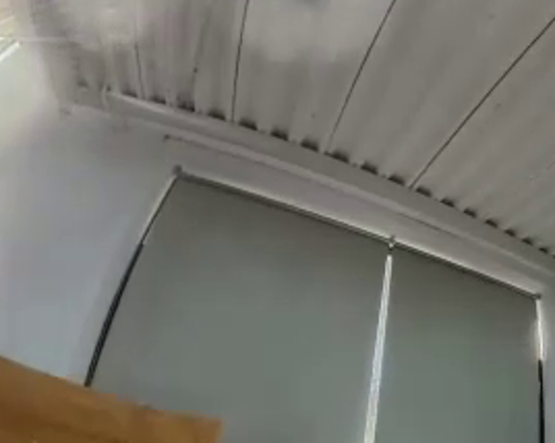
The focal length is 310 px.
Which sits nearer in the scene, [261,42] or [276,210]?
[261,42]

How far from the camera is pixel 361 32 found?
1.63 meters

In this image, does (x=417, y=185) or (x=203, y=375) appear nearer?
(x=203, y=375)

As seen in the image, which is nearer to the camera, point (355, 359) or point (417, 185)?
point (355, 359)

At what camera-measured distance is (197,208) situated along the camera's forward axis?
7.649 ft

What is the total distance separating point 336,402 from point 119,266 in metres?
1.55

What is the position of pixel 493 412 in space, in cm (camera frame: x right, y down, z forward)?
(157.3, 142.6, 165.7)

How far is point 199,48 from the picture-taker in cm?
201.6

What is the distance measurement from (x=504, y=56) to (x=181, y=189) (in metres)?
2.19

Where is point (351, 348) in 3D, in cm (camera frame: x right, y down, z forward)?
(44.3, 81.5, 187.0)

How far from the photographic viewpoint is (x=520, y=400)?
1.73m

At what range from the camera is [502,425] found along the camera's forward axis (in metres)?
1.60

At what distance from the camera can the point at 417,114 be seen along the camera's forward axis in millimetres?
1872

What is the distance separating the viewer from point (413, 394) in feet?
5.63

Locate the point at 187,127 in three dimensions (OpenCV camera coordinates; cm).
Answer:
(-63.6, -65.8, 233.8)

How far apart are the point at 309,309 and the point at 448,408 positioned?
1.23 metres

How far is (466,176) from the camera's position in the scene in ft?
6.77

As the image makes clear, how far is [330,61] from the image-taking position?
1.82 meters

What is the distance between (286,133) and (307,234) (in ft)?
2.44

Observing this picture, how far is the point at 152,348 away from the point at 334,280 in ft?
4.04

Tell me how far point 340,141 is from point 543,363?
2.65 metres
